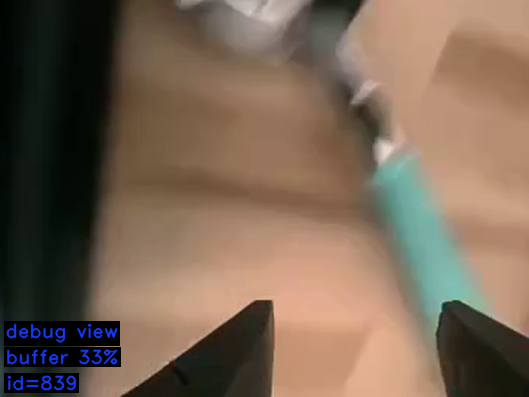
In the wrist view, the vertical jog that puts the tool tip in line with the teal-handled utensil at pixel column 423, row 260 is 0.4 cm up.
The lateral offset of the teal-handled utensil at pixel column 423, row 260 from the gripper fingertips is 1.7 cm right.
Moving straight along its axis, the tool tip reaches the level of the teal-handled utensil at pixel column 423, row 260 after 3.0 cm.
